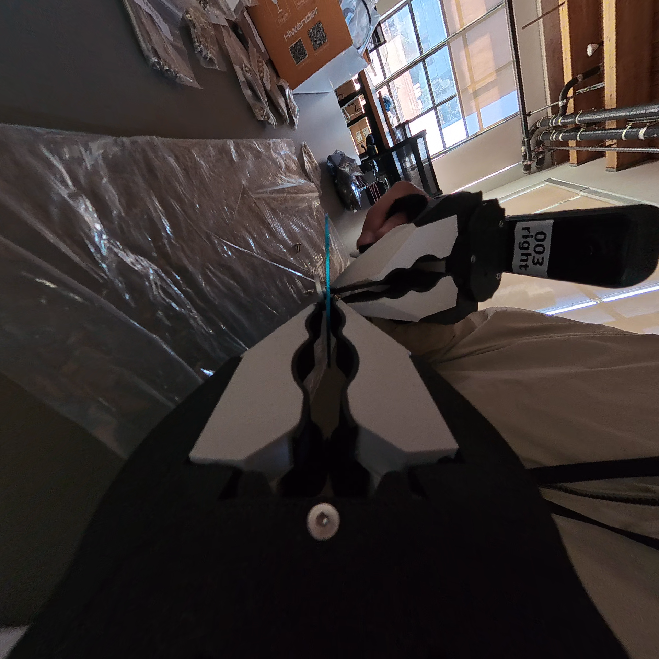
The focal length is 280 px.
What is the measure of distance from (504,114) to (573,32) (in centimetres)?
123.3

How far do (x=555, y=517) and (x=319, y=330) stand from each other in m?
0.256

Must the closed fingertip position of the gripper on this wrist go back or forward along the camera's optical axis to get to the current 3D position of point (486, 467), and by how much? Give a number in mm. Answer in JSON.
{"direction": "back", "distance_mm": 90}

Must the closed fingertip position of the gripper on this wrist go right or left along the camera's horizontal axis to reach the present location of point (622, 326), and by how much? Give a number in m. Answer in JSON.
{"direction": "right", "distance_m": 2.052}

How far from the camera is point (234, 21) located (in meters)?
0.246

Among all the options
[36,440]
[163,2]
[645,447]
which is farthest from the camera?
[645,447]

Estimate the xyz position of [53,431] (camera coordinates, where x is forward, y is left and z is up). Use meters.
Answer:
(0.079, 0.079, -0.029)

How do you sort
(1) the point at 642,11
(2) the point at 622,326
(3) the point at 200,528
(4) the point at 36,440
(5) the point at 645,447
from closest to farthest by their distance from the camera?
(3) the point at 200,528, (4) the point at 36,440, (5) the point at 645,447, (2) the point at 622,326, (1) the point at 642,11

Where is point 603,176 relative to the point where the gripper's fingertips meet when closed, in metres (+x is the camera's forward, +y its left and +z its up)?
(3.461, -3.578, 1.989)

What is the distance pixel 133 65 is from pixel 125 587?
20.8cm

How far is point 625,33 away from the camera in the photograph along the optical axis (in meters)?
2.983

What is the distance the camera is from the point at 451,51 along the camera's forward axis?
4.612 m

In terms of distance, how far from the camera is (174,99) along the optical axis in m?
0.158

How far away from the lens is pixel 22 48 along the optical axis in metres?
0.097

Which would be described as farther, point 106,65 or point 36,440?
point 106,65

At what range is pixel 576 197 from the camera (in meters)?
3.576

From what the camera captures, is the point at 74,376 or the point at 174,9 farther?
the point at 174,9

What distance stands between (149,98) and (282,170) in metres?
0.136

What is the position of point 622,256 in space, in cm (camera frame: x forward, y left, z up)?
(15.2, -16.1, 4.0)

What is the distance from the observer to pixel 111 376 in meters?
0.094

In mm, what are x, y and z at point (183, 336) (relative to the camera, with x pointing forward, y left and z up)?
(122, 65, -3)

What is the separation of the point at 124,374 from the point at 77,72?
0.124 m

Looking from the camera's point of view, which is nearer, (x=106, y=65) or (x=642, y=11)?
(x=106, y=65)

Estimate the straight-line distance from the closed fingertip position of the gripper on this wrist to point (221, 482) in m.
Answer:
0.107

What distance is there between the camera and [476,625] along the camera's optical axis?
0.039 meters

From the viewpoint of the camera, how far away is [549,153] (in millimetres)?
4798

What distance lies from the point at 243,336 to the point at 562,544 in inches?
5.68
